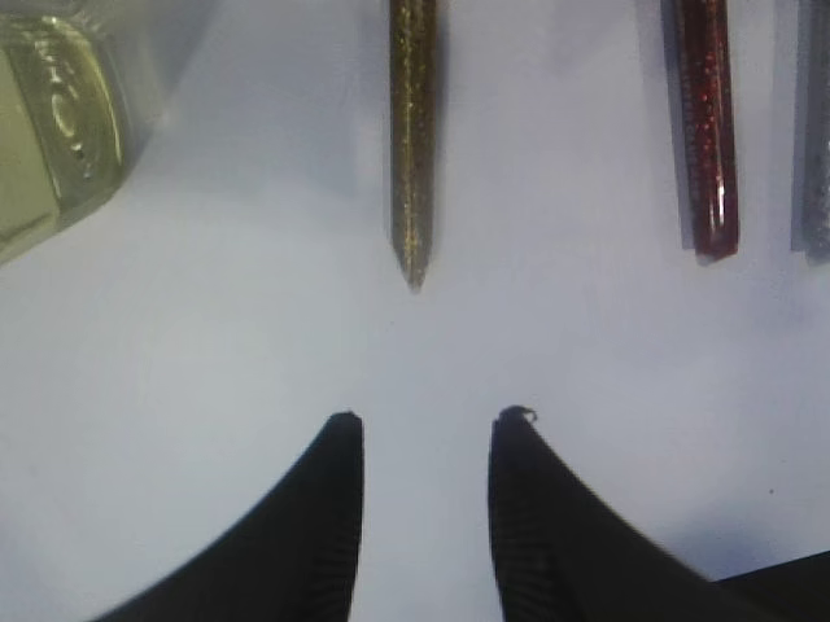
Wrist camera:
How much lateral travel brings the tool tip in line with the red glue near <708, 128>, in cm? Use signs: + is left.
-8.8
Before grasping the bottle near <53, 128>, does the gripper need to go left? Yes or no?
yes
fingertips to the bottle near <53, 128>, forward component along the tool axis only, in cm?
7.4
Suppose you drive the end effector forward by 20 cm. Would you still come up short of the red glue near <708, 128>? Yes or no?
no
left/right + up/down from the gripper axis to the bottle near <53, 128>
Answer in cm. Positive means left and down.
9.9, -5.1
